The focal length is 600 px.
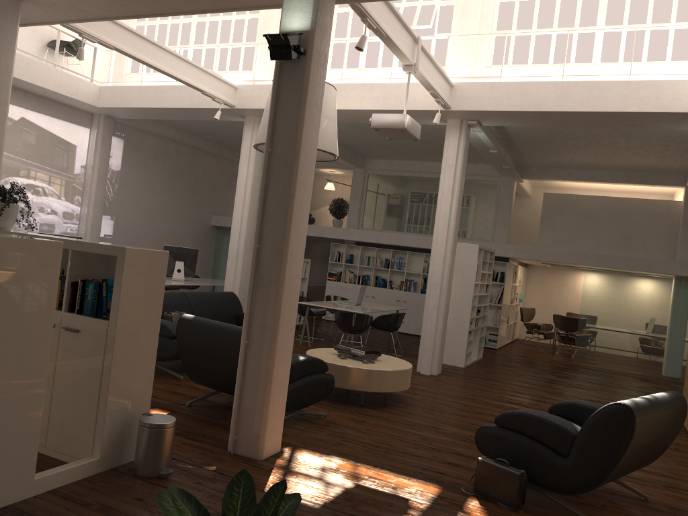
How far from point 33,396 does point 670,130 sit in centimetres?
1190

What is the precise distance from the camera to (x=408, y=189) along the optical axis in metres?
18.8

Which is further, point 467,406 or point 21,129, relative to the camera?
point 21,129

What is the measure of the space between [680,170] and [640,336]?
4.37m

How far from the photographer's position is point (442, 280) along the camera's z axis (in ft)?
38.0

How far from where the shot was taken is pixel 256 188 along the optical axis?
540 inches

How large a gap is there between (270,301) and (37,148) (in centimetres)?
1113

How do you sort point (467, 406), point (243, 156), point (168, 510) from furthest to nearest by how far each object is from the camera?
point (243, 156) → point (467, 406) → point (168, 510)

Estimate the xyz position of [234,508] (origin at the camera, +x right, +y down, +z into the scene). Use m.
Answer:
(-0.55, 1.25, 2.98)

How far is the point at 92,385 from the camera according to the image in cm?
508

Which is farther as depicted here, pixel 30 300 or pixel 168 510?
pixel 30 300

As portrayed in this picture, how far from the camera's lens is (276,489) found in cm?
292

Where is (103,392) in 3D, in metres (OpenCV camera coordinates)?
(-2.03, 1.14, 5.03)

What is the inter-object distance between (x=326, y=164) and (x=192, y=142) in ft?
14.3

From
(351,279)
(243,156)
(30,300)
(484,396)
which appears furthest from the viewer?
(351,279)

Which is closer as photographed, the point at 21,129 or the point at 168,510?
the point at 168,510

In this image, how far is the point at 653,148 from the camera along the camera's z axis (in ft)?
43.6

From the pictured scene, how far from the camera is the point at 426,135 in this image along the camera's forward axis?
14802mm

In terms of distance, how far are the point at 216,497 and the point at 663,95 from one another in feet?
29.4

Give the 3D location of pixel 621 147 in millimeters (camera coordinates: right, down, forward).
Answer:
(6326, -2523, 13601)

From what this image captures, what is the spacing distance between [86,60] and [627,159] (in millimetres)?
13854

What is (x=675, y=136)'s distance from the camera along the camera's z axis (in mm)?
12145

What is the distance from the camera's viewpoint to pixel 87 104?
14456 millimetres
